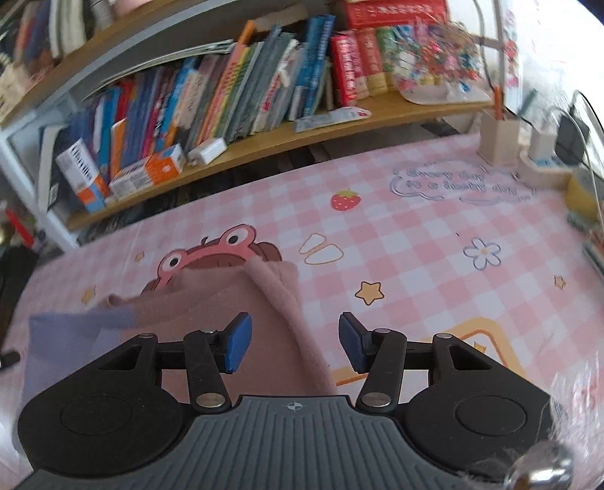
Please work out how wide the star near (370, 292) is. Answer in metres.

0.025 metres

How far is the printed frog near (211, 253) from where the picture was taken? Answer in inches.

13.6 inches

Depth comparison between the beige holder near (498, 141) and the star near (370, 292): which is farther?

The beige holder

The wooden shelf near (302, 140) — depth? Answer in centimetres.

42.5 centimetres

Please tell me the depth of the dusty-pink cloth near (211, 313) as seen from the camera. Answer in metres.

0.247 metres

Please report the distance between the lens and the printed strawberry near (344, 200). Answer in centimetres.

34.8 centimetres

